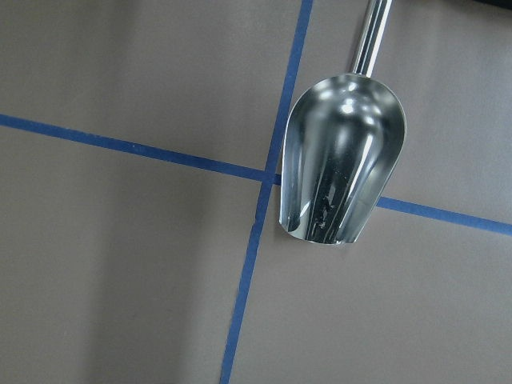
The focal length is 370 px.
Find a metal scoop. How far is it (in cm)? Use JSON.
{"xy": [346, 128], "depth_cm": 30.1}
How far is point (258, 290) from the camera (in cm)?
33.7
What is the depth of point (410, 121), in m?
0.335
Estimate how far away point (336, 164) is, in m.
0.308
